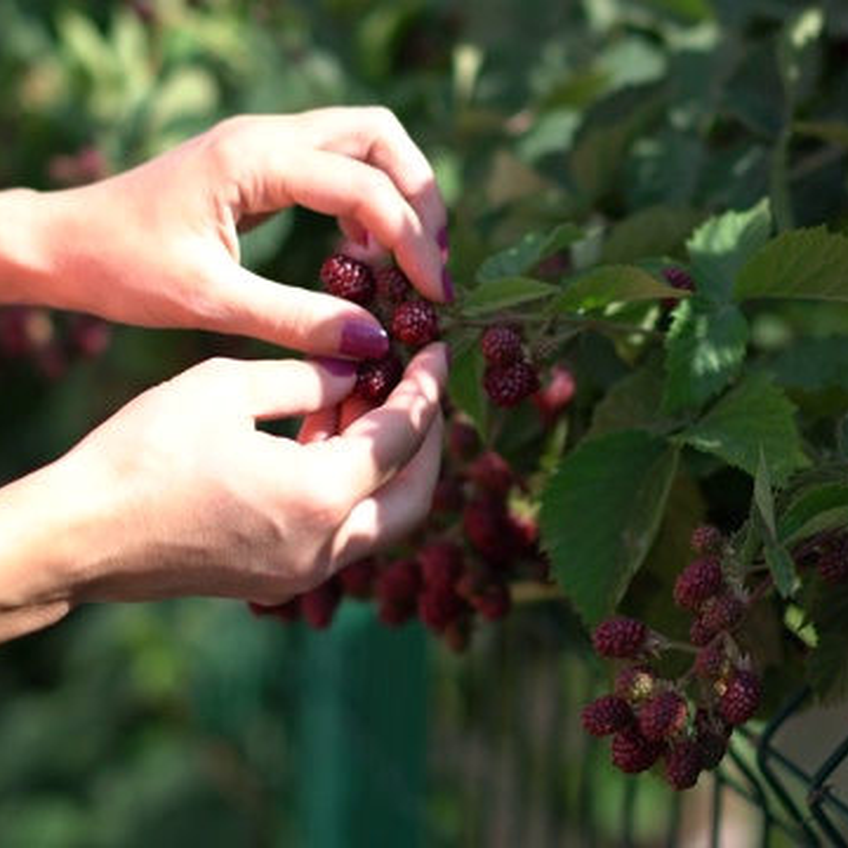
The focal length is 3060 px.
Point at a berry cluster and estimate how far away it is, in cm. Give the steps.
Position in the image: (684, 698)
Edges: (648, 769), (721, 535)
Apparent size = √((721 − 648)² + (769 − 535)²) = 245 px
Physical size ≈ 8.7 cm
Distance from the camera = focal length × physical size ÷ apparent size = 3060 × 8.7 ÷ 245 = 108.7 cm
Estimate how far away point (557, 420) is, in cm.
132.8
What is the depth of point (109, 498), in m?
1.169
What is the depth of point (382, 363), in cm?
125.5
